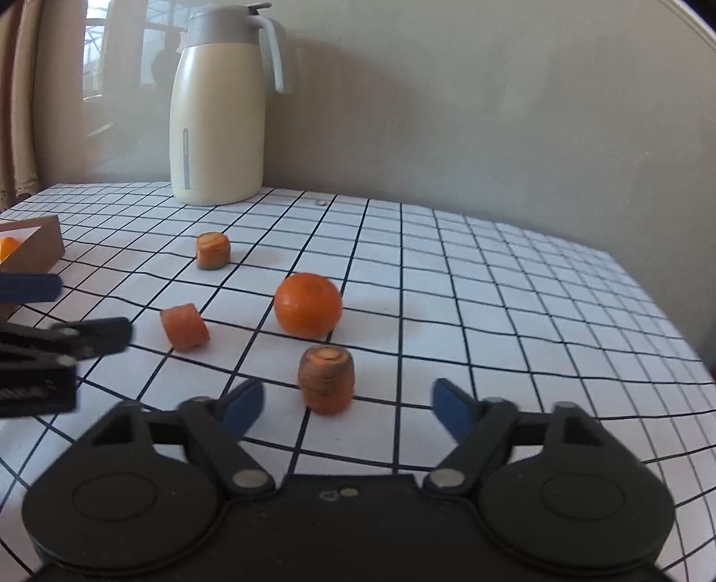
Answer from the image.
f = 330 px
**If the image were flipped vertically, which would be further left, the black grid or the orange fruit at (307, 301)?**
The orange fruit.

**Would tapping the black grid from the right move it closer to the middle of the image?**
Yes.

